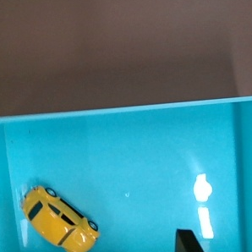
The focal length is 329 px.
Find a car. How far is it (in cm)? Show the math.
Position in the image: (59, 220)
Edge pixels: (25, 196), (90, 247)
Size in pixels = sqrt((90 - 25)^2 + (247 - 196)^2) = 83 px
True size: about 10.3 cm
Depth = focal length * true size / size in pixels = 329 * 10.3 / 83 = 40.8 cm
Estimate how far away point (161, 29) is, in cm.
39.5
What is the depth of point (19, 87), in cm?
41.7
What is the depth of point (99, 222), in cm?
43.0
